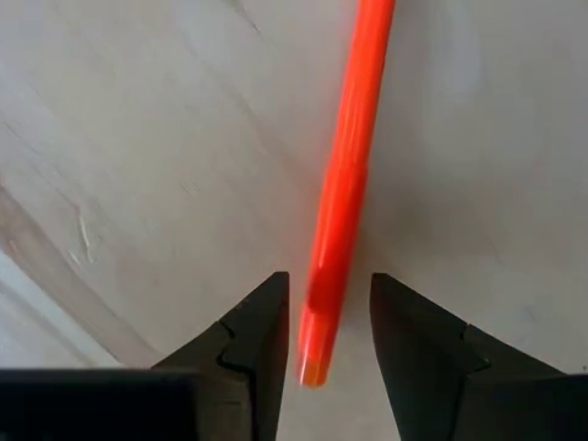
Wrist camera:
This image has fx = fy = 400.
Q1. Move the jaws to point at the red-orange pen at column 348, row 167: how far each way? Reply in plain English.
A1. Move 0.3 centimeters right and 3.3 centimeters up.

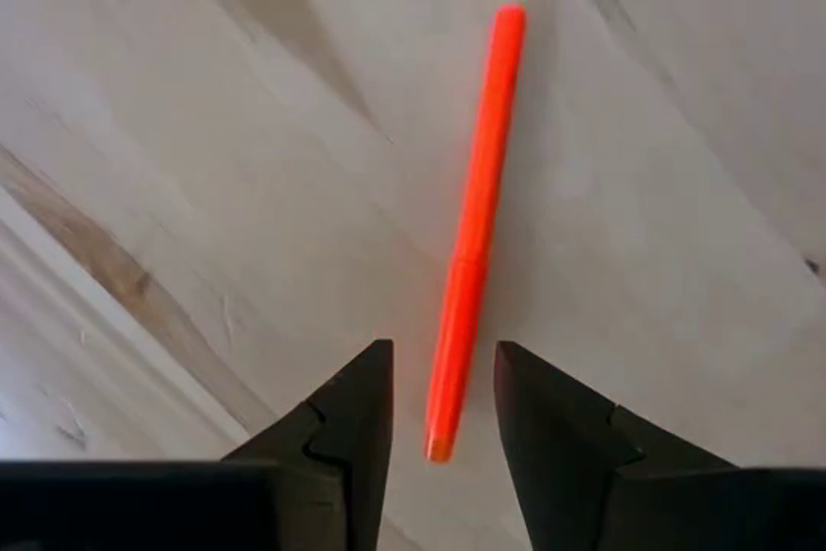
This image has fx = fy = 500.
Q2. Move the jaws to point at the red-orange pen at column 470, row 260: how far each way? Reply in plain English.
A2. Move 0.9 centimeters right and 0.9 centimeters up.

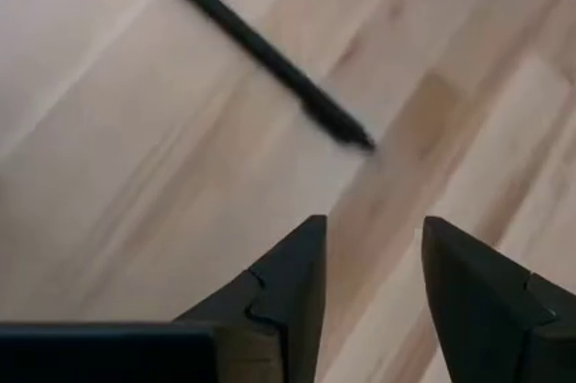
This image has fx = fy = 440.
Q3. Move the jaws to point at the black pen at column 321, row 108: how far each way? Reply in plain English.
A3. Move 2.1 centimeters left and 0.4 centimeters up.

